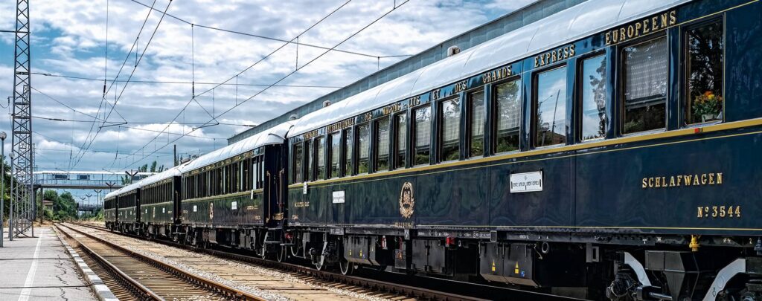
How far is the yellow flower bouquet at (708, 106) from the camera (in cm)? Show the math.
Edges: (706, 90), (706, 122)
Actual size ≈ 25.7 cm
Size in pixels = 122 - 90 = 32 px
Focal length ≈ 860 px
Distance from the camera = focal length · actual size / size in pixels = 860 · 25.7 / 32 = 690.7 cm
